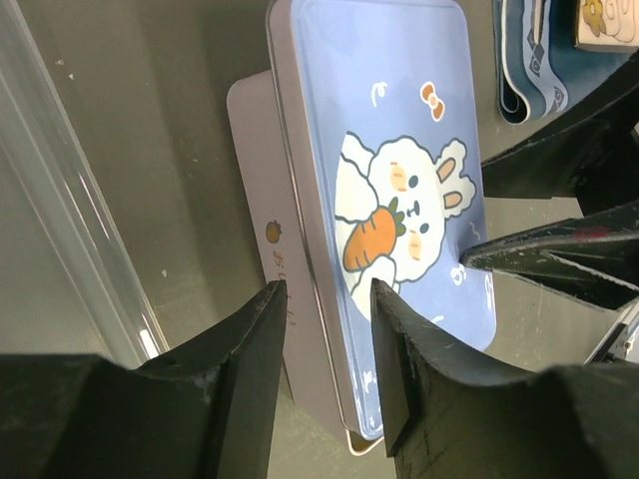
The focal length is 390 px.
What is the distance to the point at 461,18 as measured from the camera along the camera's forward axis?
0.610 ft

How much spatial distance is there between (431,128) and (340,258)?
3.15 inches

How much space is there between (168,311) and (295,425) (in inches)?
4.42

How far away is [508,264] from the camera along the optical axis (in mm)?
199

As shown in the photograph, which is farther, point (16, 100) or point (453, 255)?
point (453, 255)

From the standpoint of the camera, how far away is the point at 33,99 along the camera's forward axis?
0.134 m

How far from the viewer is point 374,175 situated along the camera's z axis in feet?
0.535

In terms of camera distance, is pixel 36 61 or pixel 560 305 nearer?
pixel 36 61

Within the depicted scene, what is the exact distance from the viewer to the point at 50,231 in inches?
5.63

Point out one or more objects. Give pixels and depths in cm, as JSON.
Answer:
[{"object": "box wall", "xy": [255, 180], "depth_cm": 17.3}, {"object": "lid", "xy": [389, 150], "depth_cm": 16.8}]

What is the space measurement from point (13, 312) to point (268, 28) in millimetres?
137

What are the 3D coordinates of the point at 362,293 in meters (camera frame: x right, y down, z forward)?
(0.016, 0.023, 0.164)

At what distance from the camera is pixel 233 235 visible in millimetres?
189

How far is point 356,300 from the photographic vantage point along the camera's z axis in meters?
0.162

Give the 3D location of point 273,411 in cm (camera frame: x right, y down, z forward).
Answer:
(-1.5, 5.1, 11.6)

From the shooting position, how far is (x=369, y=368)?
168 millimetres

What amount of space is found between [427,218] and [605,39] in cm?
33.0

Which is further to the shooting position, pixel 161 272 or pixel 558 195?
pixel 558 195
